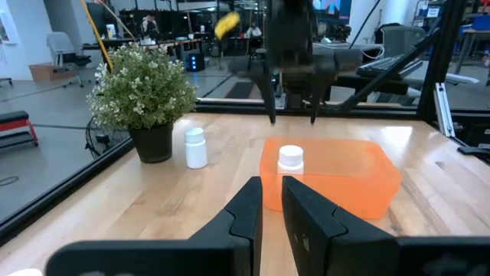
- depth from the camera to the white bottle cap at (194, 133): 44 cm.
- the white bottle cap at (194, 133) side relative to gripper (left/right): Left.
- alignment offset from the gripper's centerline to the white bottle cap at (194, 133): 11 cm to the left, 8 cm down.
